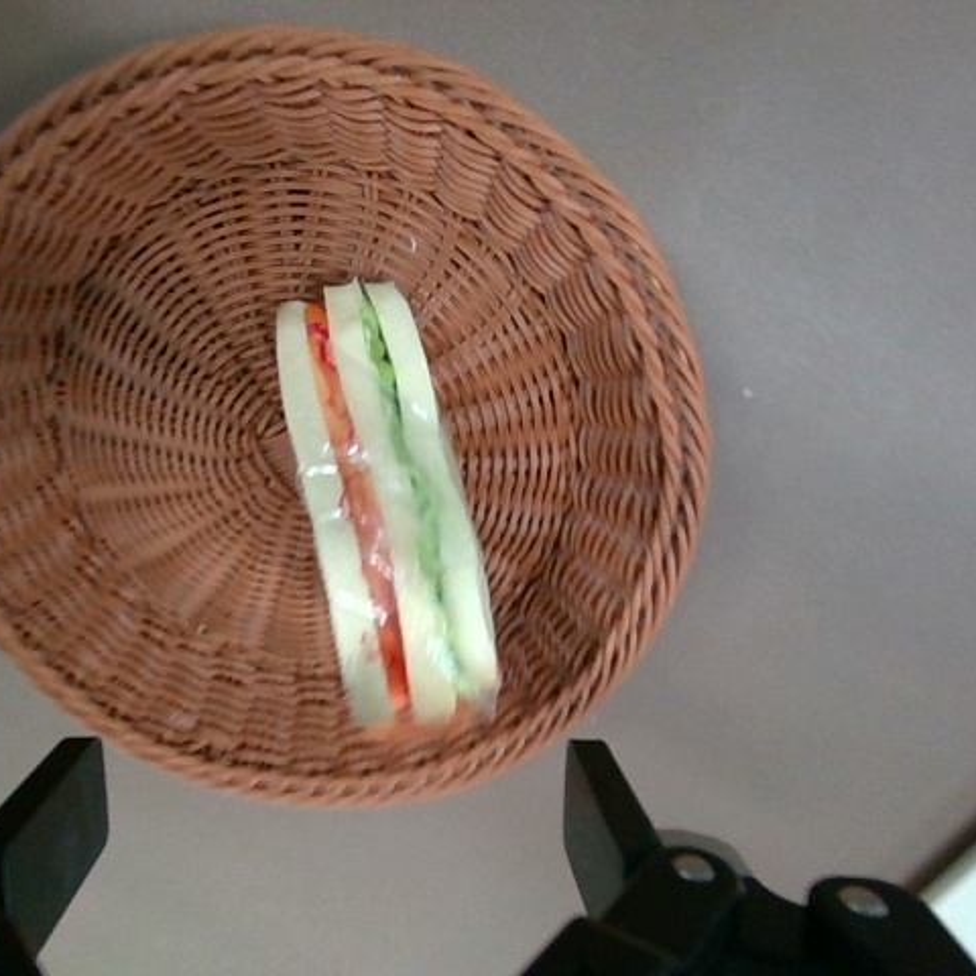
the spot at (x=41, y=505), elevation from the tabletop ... 22 mm
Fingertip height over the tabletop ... 184 mm
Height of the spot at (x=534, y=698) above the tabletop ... 49 mm
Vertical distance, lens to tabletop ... 314 mm
